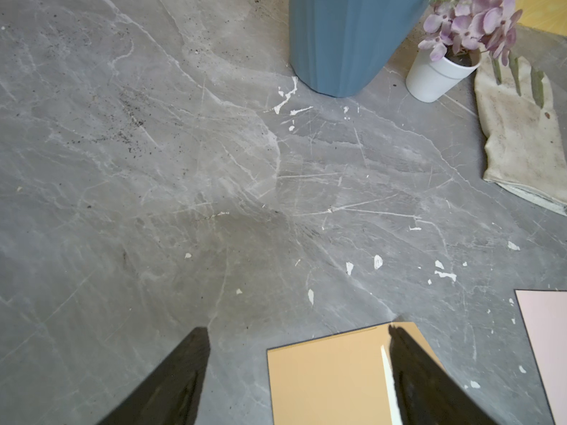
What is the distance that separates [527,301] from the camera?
0.760 feet

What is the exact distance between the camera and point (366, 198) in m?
0.24

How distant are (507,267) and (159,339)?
1.089ft

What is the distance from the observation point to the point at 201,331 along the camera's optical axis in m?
0.10

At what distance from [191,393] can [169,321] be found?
0.11 metres

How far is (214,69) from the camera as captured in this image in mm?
267

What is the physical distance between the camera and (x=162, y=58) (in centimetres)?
26.0

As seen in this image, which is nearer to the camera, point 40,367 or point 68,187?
point 40,367

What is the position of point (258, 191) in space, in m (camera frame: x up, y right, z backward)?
(0.019, -0.023, -0.227)

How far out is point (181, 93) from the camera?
0.817ft

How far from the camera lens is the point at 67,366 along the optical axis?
0.17 metres

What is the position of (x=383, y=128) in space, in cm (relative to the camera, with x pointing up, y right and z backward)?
(9.5, 12.0, -27.8)

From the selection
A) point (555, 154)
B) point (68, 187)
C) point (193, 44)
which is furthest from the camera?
point (555, 154)

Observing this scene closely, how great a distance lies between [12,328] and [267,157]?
0.22 m

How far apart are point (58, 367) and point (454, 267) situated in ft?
1.07

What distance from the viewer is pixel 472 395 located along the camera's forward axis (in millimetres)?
197

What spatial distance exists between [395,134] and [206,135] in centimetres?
21.4

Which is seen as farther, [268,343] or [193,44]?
[193,44]

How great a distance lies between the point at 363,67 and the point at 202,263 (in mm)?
231

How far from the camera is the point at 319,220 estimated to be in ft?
0.74

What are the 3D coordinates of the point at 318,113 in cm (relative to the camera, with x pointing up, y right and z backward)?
(10.7, 4.1, -27.0)

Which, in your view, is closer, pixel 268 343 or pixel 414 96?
pixel 268 343

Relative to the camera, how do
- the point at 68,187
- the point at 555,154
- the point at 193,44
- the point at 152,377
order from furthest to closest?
1. the point at 555,154
2. the point at 193,44
3. the point at 68,187
4. the point at 152,377
